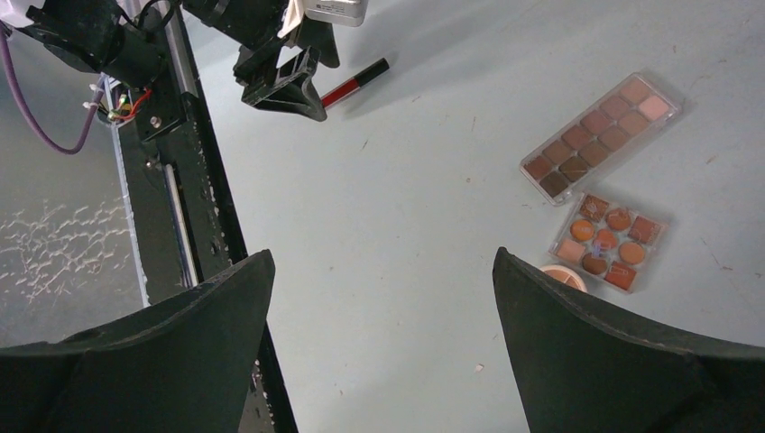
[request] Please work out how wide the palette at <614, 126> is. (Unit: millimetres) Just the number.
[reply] 54
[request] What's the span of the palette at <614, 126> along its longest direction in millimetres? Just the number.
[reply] 134
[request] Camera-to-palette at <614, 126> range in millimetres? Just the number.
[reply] 340
